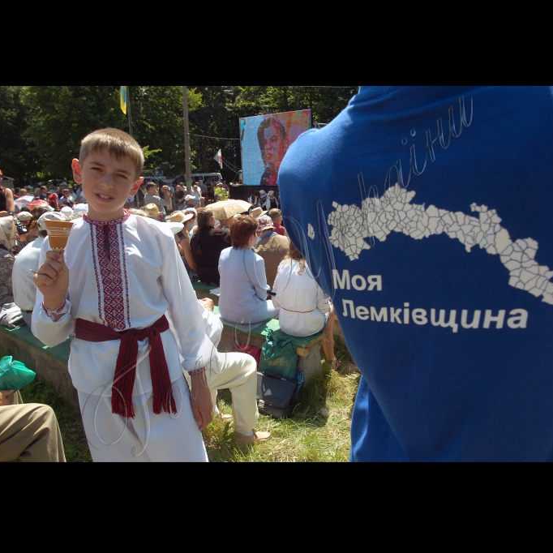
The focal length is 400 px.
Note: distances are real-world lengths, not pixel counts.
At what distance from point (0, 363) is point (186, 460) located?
154 centimetres

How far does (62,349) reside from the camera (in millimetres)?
3402

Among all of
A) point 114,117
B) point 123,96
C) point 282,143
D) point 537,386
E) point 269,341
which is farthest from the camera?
point 282,143

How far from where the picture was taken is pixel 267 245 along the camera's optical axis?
5.10 metres

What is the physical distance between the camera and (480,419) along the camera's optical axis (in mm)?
740

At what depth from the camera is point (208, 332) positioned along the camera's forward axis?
224 centimetres

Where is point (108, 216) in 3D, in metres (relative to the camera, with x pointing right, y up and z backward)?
(-0.64, 0.23, -1.53)

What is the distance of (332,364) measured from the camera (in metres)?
4.07

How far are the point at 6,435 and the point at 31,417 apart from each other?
12 cm

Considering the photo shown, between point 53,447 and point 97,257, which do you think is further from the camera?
point 53,447

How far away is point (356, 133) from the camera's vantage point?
734 mm

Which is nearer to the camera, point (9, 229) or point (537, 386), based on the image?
point (537, 386)

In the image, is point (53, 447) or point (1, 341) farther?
point (1, 341)

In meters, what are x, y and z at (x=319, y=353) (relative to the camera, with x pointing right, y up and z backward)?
(0.41, -0.74, -3.87)

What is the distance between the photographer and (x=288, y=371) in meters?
3.53

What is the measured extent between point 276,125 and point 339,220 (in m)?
16.4

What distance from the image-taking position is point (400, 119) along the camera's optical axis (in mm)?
689

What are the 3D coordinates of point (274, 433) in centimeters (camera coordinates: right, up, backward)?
(-2, -122, -313)

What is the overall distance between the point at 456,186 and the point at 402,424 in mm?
499

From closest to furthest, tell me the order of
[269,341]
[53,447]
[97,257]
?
[97,257] → [53,447] → [269,341]

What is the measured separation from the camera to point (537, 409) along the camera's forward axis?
72 centimetres

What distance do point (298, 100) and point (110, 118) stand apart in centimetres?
583

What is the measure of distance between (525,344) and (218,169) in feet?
91.1
